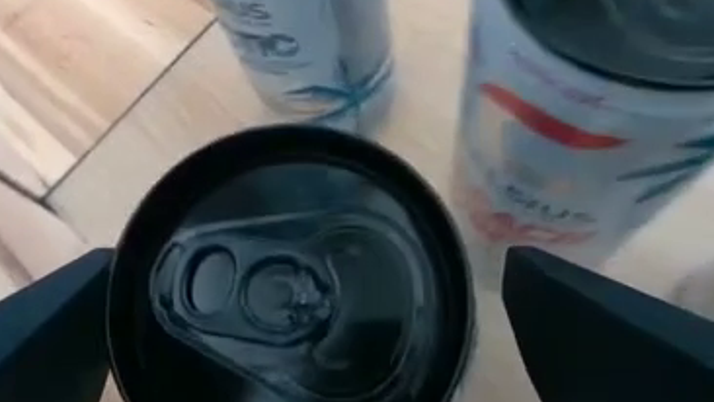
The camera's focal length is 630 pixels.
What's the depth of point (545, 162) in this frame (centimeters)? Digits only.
13.2

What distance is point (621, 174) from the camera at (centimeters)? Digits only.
12.5

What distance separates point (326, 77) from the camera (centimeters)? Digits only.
21.3

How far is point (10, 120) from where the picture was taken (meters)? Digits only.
0.346

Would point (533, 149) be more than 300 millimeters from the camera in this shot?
No.

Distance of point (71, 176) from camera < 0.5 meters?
Yes.

